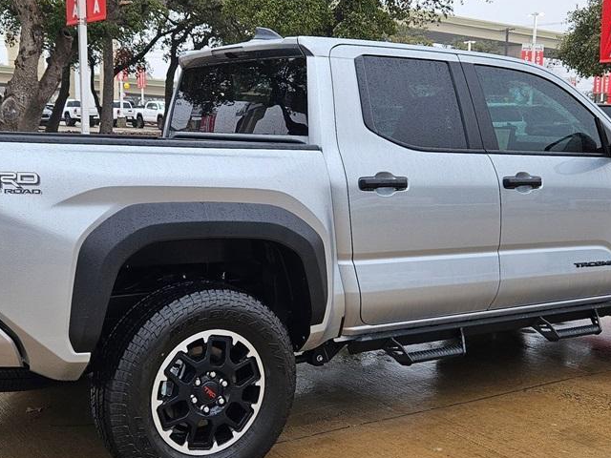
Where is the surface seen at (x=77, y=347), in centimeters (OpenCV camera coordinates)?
(-85, 44, 303)

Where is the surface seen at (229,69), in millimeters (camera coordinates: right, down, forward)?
(-394, -829, 4245)

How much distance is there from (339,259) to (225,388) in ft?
2.48

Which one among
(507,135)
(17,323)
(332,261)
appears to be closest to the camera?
(17,323)

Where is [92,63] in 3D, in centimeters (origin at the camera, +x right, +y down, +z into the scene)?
(-783, -608, 3002)

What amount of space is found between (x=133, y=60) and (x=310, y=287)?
95.7 feet

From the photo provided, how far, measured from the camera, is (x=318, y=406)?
4448 millimetres

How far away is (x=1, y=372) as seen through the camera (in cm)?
329

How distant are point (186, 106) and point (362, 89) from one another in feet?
3.87

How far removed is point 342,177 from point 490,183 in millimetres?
874

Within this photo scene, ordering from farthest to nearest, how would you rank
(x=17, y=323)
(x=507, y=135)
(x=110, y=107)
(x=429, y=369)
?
(x=110, y=107) → (x=429, y=369) → (x=507, y=135) → (x=17, y=323)

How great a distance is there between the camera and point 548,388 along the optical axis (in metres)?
4.78

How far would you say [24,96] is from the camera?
1603 cm

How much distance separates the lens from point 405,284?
377 cm

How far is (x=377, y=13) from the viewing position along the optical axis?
17.2m

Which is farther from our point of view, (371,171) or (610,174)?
(610,174)

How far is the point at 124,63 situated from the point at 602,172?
2877 centimetres

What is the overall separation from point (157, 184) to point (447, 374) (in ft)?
8.72

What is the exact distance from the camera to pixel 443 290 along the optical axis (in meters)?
3.92

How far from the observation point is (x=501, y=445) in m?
3.89

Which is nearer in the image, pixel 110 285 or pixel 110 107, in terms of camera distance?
pixel 110 285

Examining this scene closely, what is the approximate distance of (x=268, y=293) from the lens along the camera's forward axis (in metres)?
3.78

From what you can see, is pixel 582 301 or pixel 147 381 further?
pixel 582 301
